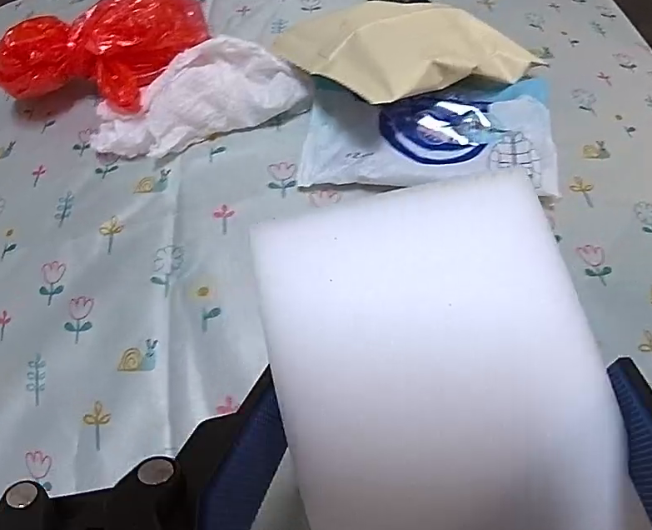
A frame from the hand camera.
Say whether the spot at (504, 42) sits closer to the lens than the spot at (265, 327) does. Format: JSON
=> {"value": false}
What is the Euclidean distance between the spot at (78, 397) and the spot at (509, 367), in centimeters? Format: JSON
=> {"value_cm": 19.1}
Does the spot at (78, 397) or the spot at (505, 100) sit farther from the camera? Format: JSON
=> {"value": "spot at (505, 100)"}
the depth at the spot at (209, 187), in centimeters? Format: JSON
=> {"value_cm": 26.4}
